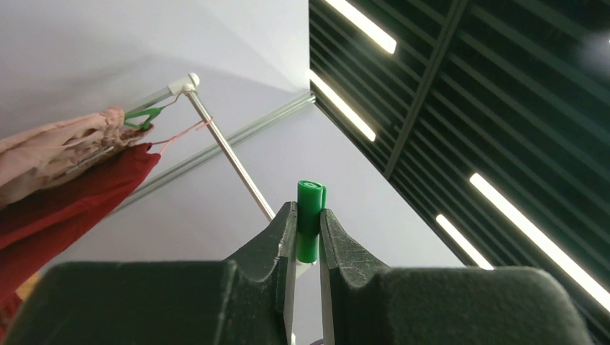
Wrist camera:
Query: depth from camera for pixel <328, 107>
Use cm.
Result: 325.1 centimeters
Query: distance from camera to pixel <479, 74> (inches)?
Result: 66.1 inches
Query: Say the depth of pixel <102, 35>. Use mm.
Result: 579 millimeters
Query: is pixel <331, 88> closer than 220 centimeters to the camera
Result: No
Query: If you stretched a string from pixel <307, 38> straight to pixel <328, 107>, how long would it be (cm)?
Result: 236.0 centimeters
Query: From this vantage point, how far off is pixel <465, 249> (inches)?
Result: 102.0 inches
